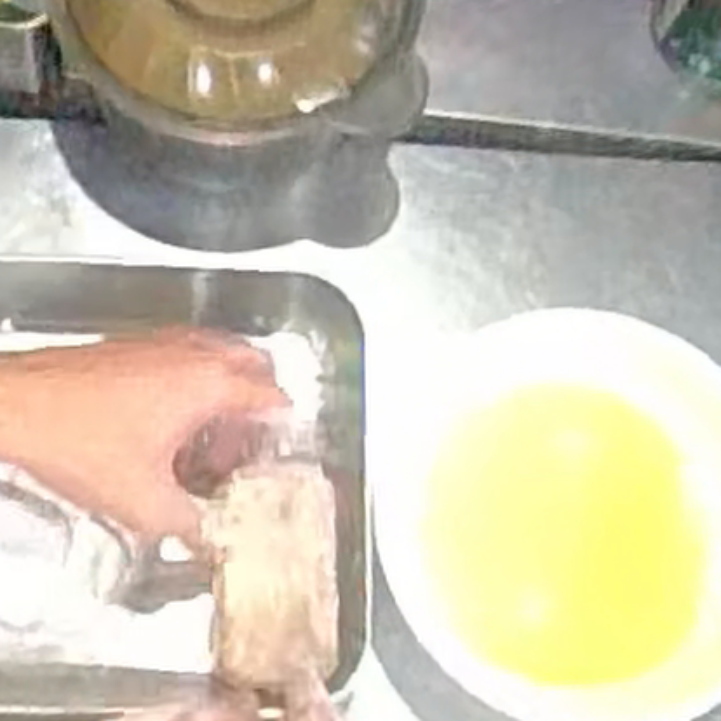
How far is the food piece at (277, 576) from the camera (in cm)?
59.5
